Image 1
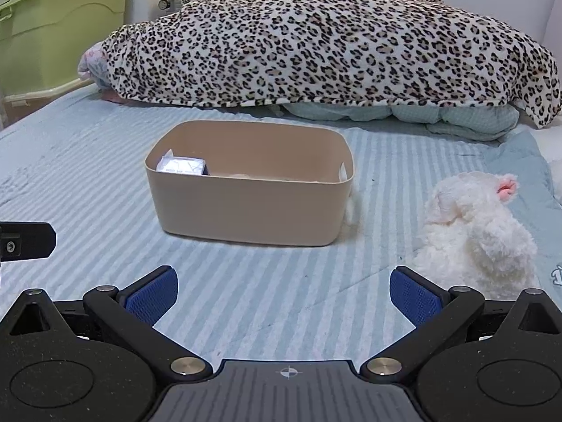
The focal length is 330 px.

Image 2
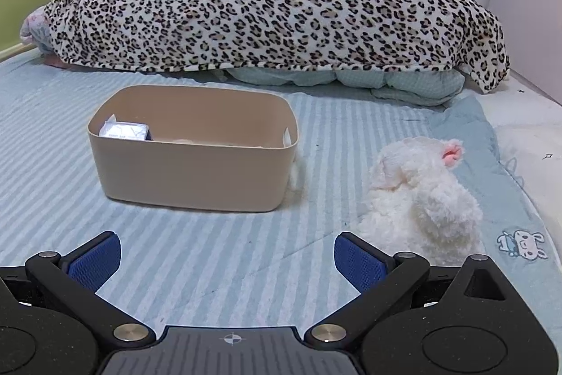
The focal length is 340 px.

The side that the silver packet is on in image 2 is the left.
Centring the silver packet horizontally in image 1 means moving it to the right.
